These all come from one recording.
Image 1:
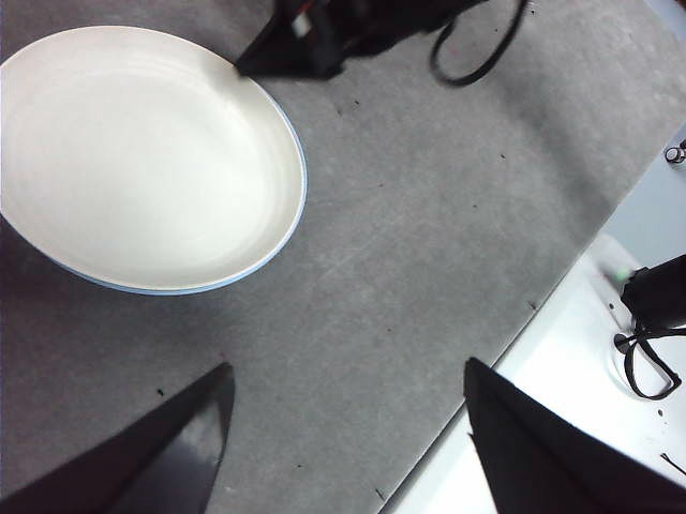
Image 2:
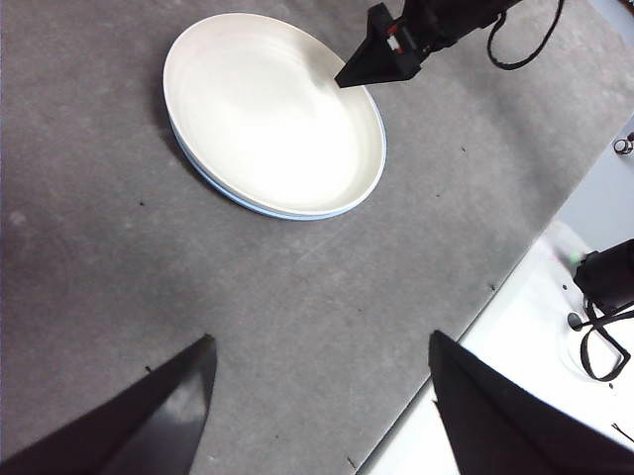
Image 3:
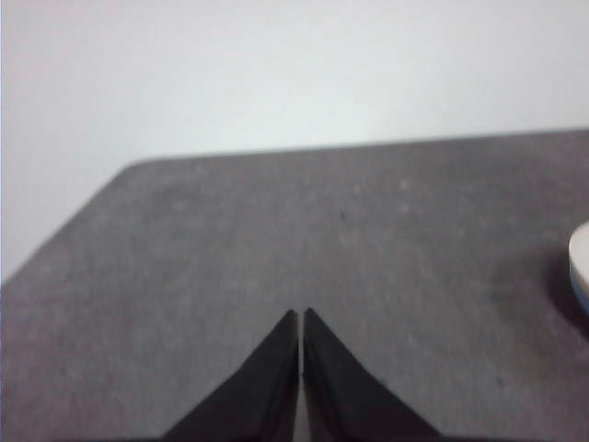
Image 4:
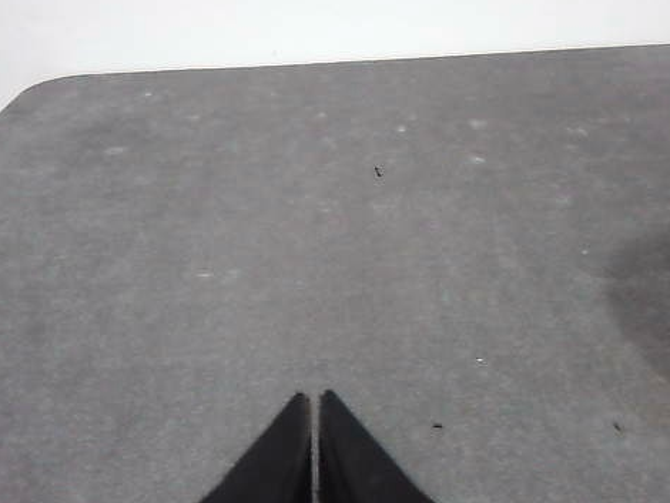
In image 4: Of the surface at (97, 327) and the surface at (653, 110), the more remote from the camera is the surface at (653, 110).
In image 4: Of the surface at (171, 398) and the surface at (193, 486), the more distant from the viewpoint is the surface at (171, 398).
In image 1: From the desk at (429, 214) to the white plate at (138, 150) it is 243 mm.
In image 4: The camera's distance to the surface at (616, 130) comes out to 524 mm.
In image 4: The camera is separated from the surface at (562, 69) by 656 mm.
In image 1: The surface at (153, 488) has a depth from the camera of 82 mm.
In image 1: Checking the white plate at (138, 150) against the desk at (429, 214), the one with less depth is the white plate.
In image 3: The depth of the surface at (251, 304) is 356 mm.
